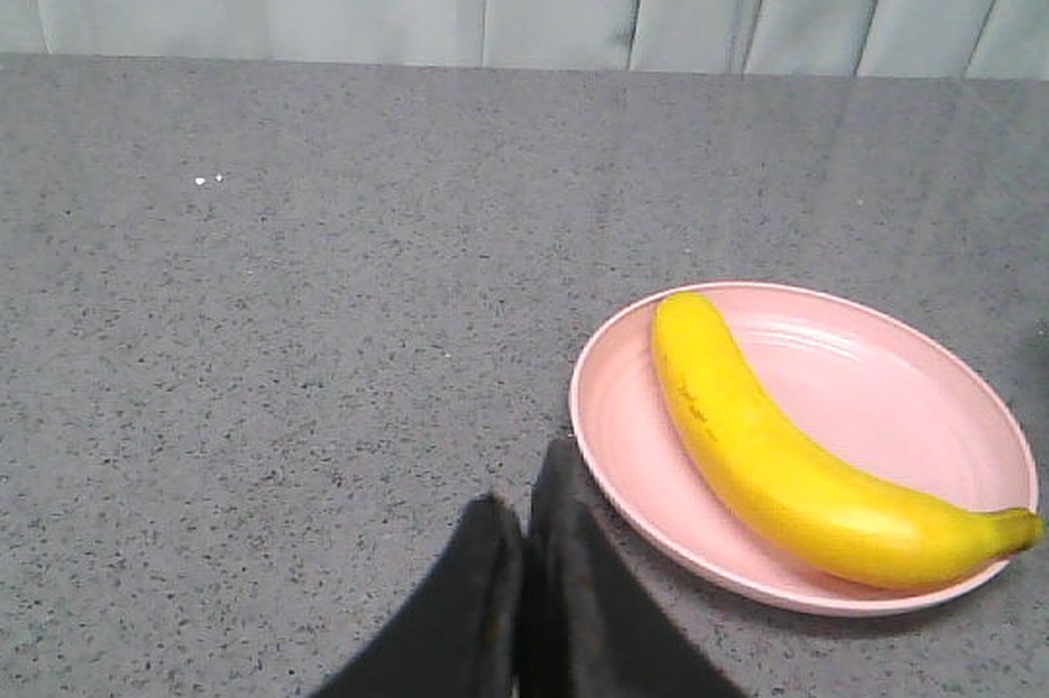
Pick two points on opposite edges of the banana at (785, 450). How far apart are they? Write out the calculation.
Real size ≈ 15.0 cm
Endpoints: (655, 365), (970, 572)
Size in pixels = sqrt((970 - 655)^2 + (572 - 365)^2) = 377 px
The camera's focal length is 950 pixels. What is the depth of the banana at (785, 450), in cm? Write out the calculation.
Depth = focal length * real size / size in pixels = 950 * 15.0 / 377 = 37.8 cm
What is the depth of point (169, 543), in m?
0.371
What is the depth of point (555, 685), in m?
0.085
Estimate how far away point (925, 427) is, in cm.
44.0
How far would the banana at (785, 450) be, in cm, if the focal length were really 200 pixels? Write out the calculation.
Depth = focal length * real size / size in pixels = 200 * 15.0 / 377 = 8.0 cm
